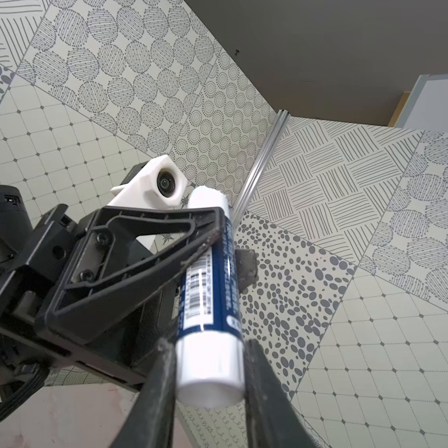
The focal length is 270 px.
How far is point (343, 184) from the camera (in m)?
0.70
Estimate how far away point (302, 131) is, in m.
0.85
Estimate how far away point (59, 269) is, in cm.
12.8
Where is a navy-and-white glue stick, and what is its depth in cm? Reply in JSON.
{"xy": [208, 345], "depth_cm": 8.7}
